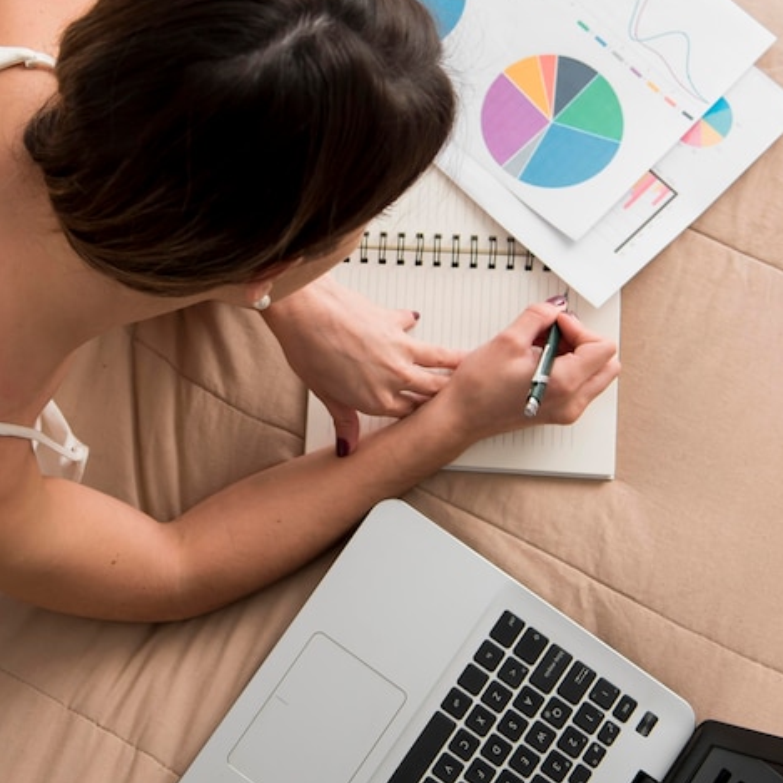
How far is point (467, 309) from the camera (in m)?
1.010
